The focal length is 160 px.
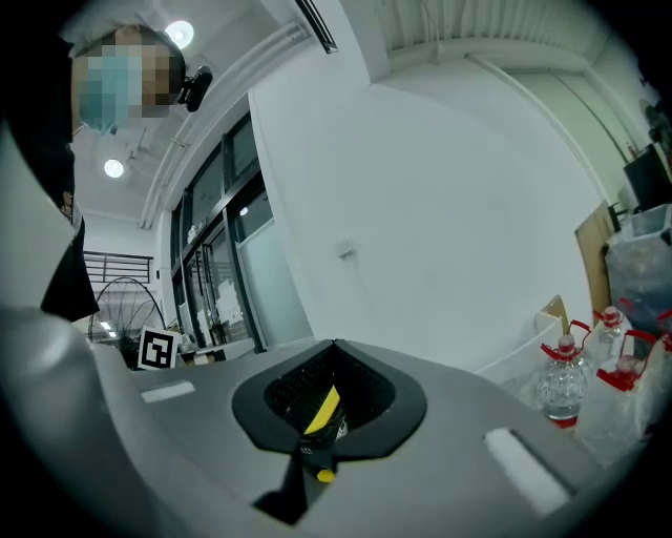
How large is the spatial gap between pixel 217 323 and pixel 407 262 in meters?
2.26

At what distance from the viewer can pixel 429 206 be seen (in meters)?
0.70

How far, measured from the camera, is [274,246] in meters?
1.42

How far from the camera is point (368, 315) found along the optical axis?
79.7 cm

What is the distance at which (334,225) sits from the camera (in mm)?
889

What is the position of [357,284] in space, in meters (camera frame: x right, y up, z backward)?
(0.111, -0.095, -0.826)

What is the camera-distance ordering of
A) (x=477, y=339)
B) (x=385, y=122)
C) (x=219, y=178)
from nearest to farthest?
(x=477, y=339) < (x=385, y=122) < (x=219, y=178)

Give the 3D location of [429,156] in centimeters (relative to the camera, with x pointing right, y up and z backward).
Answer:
(51.3, 60.5, -69.5)

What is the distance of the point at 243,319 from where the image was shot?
152.9 centimetres

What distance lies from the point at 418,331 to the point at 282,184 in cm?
126.5

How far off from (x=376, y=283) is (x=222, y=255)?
6.178 feet

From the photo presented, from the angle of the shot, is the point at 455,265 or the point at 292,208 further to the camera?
the point at 292,208

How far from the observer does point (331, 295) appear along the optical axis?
87.8 cm

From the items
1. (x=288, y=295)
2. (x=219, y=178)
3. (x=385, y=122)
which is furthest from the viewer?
(x=219, y=178)

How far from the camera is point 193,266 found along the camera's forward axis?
6.564 ft

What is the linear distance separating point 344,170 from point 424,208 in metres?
0.51

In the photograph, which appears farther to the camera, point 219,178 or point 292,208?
point 219,178

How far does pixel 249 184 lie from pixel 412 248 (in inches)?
67.98

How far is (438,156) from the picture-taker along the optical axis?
26.66 inches

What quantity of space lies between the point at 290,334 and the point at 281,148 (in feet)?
5.26

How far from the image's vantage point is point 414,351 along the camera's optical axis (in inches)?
27.47

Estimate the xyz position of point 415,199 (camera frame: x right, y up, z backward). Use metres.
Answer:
(0.403, 0.343, -0.729)

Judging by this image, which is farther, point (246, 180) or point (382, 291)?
point (246, 180)
